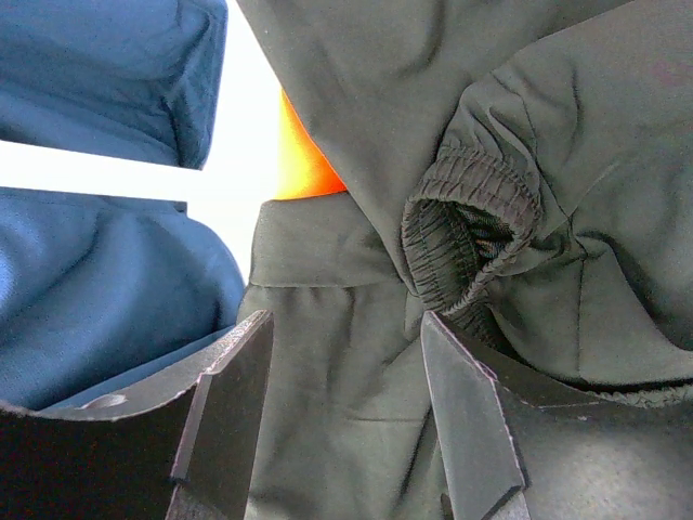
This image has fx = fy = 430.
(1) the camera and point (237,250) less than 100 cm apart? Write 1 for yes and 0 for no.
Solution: 1
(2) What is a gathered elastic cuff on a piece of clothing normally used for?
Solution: It keeps the opening of the garment snug against the body.
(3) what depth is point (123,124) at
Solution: approx. 43.7 cm
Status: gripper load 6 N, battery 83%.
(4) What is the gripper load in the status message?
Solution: 6 N
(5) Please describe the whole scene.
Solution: A gripper is held open above some fabric items. Dark grey-green fabric with a gathered, elasticated opening fills the middle and right, and blue fabric lies on the left. Between them are a bright white area and a small patch of orange.
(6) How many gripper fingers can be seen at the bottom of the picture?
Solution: Two gripper fingers can be seen.
